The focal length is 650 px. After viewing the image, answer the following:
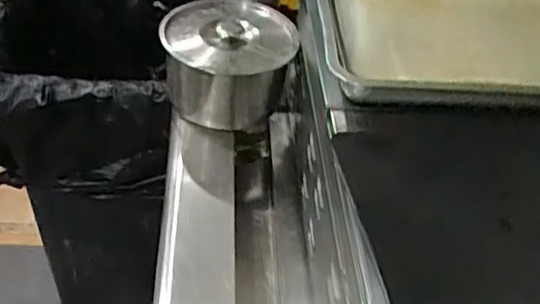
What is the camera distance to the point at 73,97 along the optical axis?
0.99 meters

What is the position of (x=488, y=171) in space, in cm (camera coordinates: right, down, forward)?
(18.2, 1.6, 55.3)

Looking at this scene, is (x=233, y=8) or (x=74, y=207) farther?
(x=74, y=207)

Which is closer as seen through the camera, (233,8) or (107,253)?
(233,8)

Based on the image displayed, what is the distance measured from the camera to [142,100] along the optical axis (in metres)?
1.01

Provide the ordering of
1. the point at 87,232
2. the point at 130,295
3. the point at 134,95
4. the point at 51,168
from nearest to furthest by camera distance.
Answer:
1. the point at 134,95
2. the point at 51,168
3. the point at 87,232
4. the point at 130,295

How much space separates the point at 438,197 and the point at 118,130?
64.1 cm

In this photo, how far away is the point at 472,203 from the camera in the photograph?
0.53m

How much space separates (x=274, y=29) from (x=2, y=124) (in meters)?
0.49

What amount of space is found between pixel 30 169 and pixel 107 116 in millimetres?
200

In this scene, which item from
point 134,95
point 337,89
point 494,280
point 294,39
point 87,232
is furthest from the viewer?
point 87,232

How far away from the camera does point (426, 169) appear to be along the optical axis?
537 millimetres

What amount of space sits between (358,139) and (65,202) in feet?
2.64

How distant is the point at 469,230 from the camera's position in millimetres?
514

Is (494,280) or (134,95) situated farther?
(134,95)

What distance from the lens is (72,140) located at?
1.05 metres

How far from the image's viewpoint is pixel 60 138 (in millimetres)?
1048

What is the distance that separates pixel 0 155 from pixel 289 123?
52.1 centimetres

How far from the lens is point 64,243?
128.1 centimetres

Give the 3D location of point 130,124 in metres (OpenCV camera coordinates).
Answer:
(-0.225, -0.045, 1.035)

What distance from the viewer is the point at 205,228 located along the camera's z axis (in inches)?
28.18

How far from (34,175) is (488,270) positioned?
0.86 meters

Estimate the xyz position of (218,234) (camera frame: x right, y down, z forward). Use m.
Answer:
(-0.056, 0.090, 0.703)
